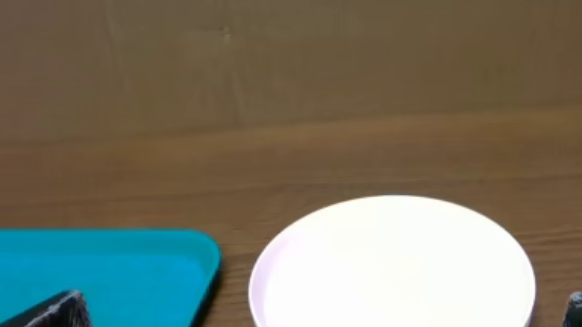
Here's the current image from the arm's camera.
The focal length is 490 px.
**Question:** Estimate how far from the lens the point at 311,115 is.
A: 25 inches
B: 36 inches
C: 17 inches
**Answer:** A

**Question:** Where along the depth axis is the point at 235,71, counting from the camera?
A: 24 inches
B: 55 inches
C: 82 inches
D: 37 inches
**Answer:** A

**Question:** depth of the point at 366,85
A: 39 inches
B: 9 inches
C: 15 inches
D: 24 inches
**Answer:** D

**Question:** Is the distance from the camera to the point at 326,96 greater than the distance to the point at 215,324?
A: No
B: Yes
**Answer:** B

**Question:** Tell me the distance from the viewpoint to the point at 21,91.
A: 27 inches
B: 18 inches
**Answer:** A

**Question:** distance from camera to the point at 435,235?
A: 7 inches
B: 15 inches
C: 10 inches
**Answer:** B

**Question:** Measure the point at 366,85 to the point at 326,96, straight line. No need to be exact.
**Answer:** 2 inches.

